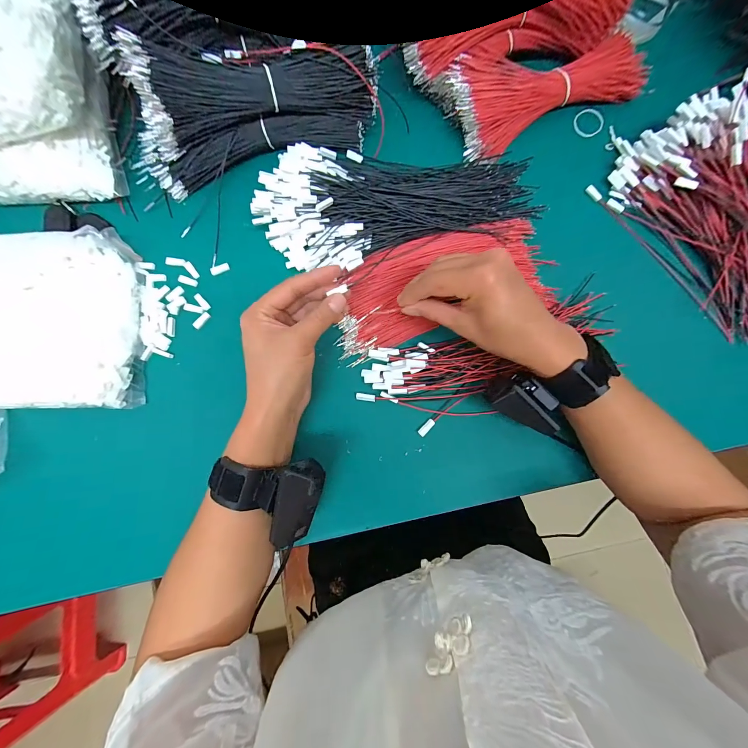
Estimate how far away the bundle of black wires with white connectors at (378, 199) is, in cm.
34.3
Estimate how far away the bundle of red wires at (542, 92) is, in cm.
36.0
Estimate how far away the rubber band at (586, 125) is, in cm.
37.6
